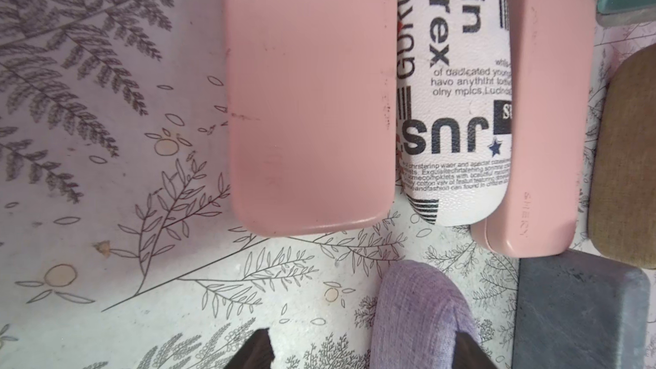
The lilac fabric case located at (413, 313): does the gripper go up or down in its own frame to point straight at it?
For pointing at the lilac fabric case located at (413, 313), the required vertical shift in the gripper's own frame is down.
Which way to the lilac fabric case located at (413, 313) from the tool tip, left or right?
Right, that's it.
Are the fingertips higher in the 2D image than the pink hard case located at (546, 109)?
No.
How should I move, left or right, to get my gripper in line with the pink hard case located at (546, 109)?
For the pink hard case located at (546, 109), it's right.
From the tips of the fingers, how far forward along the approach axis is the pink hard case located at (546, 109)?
Looks like 0.108 meters.
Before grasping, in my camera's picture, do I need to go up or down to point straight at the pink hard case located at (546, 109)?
Up, in the camera frame.
